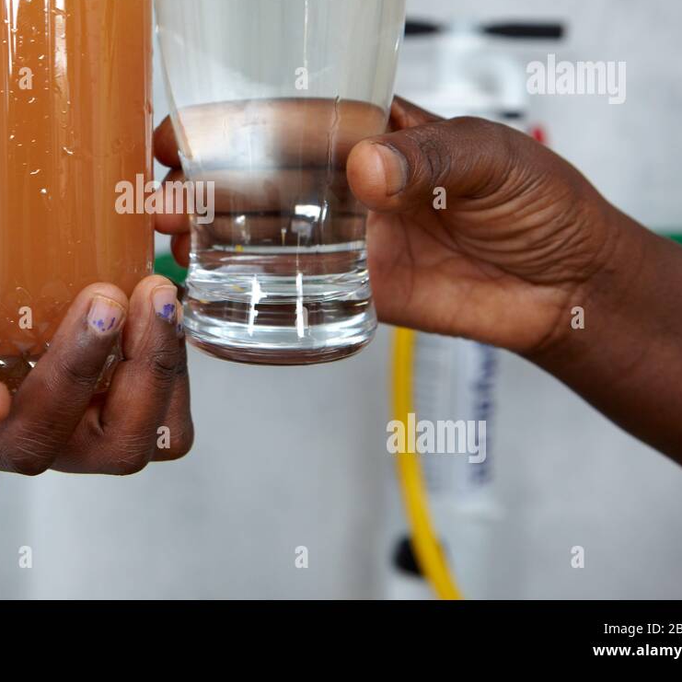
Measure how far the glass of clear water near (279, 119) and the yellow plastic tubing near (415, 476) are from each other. 39.4 centimetres
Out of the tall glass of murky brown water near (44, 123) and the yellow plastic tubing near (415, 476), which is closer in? The tall glass of murky brown water
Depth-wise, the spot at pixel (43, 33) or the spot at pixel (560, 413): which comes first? The spot at pixel (43, 33)
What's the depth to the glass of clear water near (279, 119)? 47.2 centimetres
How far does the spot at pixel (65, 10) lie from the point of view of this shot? 45.7 centimetres
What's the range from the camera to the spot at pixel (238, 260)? 48.4 centimetres
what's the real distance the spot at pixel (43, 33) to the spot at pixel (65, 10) 0.9 centimetres
